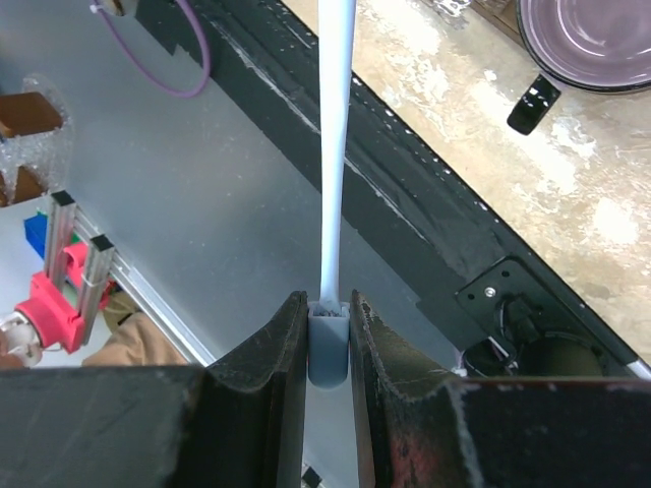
In this picture, how far from the camera is the surface at (540, 198)? Report lengths in centimeters.

31 cm.

Distance of the surface at (315, 232) from the lens? Report lengths in centimeters.

44 cm.

Measure the surface at (514, 79) to the surface at (601, 43), straight line. Report lengths in centimeters.

6 cm.

